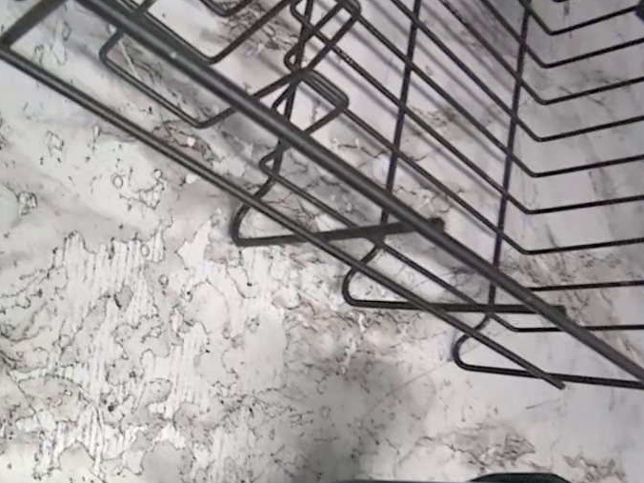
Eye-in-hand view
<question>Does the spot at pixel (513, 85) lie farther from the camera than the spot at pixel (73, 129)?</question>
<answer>Yes</answer>
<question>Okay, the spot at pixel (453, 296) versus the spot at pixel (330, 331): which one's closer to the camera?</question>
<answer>The spot at pixel (330, 331)</answer>
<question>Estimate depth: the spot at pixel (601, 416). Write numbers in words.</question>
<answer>Fifty-nine centimetres</answer>
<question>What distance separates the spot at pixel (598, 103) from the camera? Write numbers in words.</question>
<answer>Sixty-five centimetres</answer>
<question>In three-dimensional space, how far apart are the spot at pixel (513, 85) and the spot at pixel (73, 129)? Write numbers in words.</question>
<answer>Thirty-six centimetres</answer>
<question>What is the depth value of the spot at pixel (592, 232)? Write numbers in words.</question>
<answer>Sixty-one centimetres</answer>
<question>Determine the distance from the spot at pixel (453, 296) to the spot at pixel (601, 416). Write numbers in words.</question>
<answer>Twenty-one centimetres</answer>
